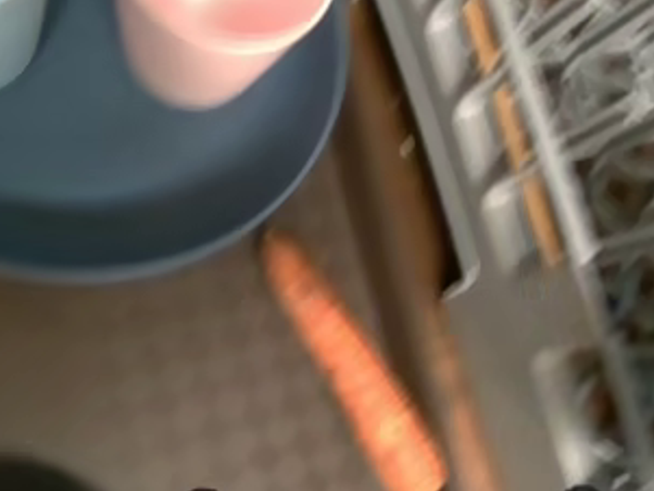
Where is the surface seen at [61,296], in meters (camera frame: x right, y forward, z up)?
(-0.104, 0.287, -0.020)

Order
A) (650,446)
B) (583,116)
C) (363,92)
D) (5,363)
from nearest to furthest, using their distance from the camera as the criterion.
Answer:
1. (650,446)
2. (5,363)
3. (363,92)
4. (583,116)

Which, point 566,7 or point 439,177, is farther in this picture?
point 566,7

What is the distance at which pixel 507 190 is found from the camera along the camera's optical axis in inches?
11.31

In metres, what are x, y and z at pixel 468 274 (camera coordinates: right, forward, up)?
(0.064, 0.314, -0.013)

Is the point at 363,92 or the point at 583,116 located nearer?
the point at 363,92

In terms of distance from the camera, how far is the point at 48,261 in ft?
0.821

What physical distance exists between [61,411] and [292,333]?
97mm

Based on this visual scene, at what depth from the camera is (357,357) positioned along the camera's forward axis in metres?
0.298

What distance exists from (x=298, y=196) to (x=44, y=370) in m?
0.128

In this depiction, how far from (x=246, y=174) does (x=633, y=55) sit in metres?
0.244

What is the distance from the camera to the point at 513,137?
278 mm

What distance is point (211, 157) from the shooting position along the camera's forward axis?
30.2cm

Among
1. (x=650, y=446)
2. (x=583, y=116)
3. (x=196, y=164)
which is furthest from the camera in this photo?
(x=583, y=116)

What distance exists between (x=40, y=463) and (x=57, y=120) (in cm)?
13.5

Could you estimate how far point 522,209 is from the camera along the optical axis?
282mm

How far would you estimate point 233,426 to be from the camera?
11.70 inches

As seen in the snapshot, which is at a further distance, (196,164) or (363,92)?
(363,92)

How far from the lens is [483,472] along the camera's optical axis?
1.088 feet

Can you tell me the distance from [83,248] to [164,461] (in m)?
0.091

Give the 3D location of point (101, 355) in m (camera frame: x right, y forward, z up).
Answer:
(-0.089, 0.287, -0.044)

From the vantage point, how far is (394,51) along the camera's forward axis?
1.136ft

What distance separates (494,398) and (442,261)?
7.1 cm
